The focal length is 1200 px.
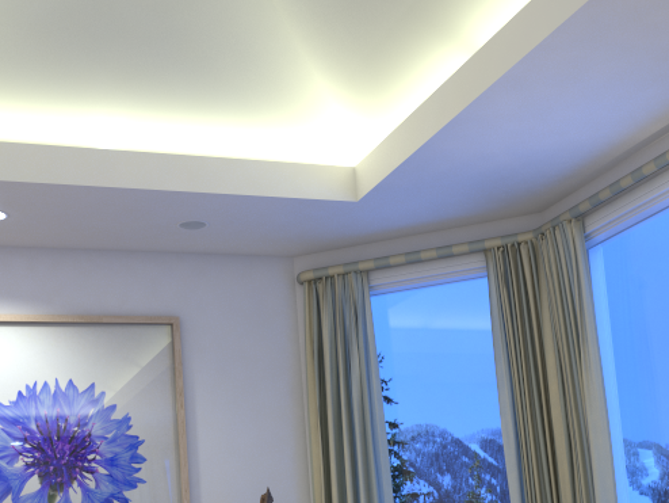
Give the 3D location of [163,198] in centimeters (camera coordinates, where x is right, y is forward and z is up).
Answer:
(-67, 487, 20)

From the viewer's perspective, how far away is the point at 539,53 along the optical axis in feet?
12.4

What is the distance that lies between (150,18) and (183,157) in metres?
0.56

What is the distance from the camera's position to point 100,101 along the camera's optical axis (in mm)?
4735

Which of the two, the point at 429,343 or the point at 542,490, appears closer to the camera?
the point at 542,490

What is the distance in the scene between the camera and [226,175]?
488cm

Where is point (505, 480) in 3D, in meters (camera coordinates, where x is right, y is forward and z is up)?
(0.76, 5.22, -1.01)

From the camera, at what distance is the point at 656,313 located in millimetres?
4653

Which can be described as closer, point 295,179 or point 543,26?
point 543,26

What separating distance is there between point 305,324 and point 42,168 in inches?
60.1

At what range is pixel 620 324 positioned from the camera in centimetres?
487

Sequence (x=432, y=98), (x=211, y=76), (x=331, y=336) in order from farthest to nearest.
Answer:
(x=331, y=336) > (x=211, y=76) > (x=432, y=98)

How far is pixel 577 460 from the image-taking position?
4896 millimetres

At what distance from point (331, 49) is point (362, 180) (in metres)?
0.58

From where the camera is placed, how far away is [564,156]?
469cm

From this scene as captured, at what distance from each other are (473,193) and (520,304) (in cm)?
58

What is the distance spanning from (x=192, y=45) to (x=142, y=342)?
4.67ft

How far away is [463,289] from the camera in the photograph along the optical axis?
5508 millimetres

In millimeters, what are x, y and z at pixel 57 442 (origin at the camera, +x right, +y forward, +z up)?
(-1182, 5159, -817)

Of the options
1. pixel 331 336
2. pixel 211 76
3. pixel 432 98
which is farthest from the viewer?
pixel 331 336

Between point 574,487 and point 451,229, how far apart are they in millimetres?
1324

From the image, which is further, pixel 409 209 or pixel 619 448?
pixel 409 209

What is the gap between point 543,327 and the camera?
203 inches
